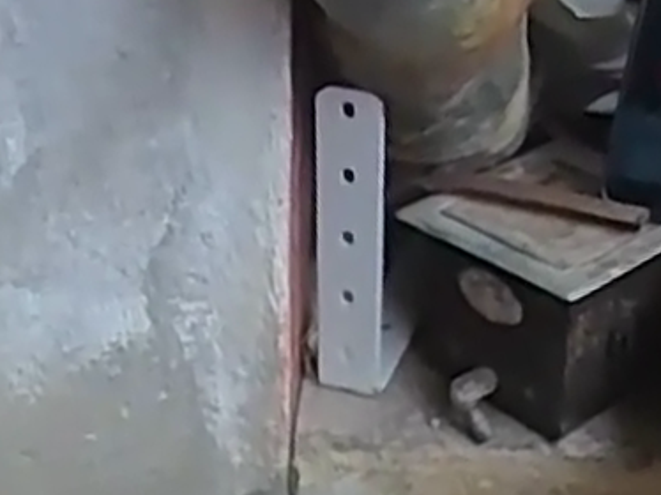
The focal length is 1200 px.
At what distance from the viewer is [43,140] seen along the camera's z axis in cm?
61.4

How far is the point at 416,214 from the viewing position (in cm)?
70.3

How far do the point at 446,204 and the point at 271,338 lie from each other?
0.14m

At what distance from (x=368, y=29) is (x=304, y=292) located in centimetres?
21.8

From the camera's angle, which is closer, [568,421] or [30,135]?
[30,135]

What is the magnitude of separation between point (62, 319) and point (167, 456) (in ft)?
0.35

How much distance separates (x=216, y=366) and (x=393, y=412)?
115 millimetres

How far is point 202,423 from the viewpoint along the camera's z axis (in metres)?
0.70

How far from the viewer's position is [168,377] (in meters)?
0.68

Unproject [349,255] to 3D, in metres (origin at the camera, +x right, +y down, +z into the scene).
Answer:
(0.011, 0.004, 0.683)

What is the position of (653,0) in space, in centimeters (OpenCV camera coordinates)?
(18.8, -14.4, 69.1)

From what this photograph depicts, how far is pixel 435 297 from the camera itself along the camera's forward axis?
30.37 inches

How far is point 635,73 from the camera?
2.267ft

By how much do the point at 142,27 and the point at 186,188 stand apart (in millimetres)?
89

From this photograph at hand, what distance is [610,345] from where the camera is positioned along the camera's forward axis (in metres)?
0.70

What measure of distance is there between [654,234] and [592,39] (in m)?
0.13

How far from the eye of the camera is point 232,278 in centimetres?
64.6

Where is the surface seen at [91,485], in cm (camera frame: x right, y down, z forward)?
(-14.3, 14.2, 72.5)

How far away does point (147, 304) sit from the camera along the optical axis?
0.66m

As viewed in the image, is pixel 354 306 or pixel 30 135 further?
pixel 354 306
